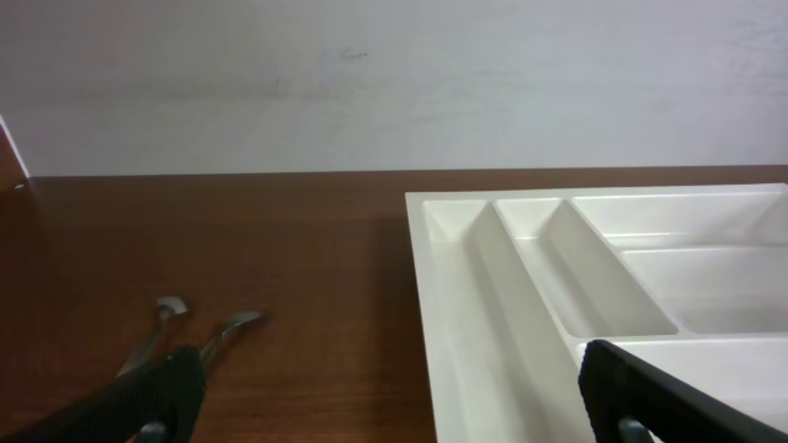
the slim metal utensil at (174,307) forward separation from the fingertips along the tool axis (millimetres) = 213
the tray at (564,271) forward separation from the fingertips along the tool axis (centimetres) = 27.1
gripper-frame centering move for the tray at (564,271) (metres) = 0.172 right, then 0.150 down
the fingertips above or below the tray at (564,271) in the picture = below
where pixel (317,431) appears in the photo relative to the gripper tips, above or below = below
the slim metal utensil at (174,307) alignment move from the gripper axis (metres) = 0.197 left, then 0.151 down
